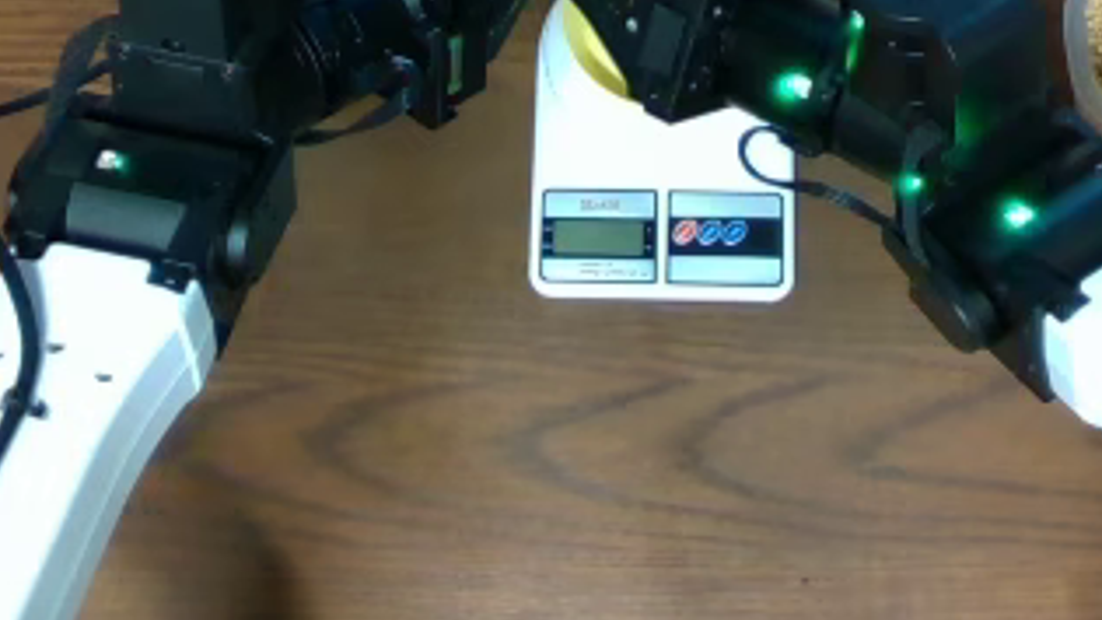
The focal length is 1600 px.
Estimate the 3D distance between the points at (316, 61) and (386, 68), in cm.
3.3
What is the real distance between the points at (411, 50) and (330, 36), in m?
0.041
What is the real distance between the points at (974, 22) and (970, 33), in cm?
0.4
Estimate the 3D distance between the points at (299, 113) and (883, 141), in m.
0.222
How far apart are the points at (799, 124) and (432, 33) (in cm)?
15.2
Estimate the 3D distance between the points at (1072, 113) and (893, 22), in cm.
10.1
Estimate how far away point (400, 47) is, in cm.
63.5
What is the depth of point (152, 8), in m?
0.537
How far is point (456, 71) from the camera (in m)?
0.664
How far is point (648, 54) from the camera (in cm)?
65.2
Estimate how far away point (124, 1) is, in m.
0.537
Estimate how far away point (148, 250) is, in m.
0.518
